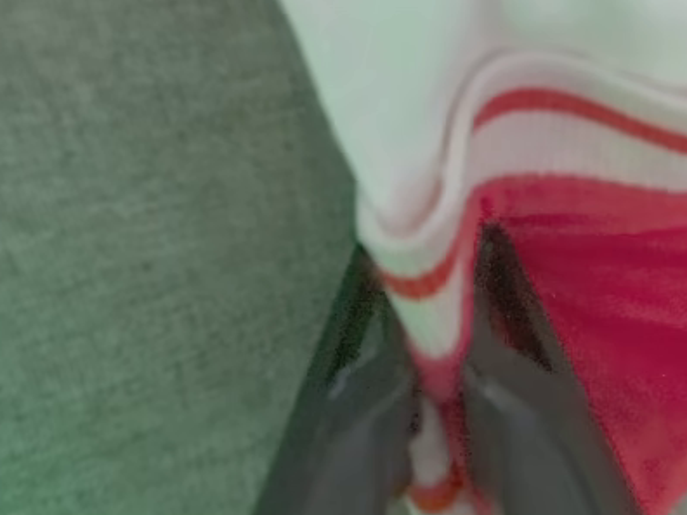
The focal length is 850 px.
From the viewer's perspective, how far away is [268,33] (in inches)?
3.16

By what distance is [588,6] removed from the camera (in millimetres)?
79

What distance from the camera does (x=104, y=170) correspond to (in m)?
0.084

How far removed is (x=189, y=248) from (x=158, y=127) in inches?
0.49

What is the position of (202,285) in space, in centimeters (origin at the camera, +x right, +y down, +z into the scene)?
(-1.4, 0.2, 8.8)

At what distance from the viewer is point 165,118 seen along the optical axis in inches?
3.26

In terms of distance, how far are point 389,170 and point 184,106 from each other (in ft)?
0.067

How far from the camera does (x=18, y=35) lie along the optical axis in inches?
3.16

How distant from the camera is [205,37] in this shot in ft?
0.263

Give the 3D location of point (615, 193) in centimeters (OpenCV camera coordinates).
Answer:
(2.8, -0.7, 8.7)

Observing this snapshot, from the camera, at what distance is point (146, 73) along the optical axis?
0.081 m

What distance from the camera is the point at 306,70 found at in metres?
0.081

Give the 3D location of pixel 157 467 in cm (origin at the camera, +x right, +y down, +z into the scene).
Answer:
(-1.9, 2.1, 9.5)

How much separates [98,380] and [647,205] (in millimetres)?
59

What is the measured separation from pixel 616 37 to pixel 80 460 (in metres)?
0.069

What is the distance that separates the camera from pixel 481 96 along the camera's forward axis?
3.16 inches
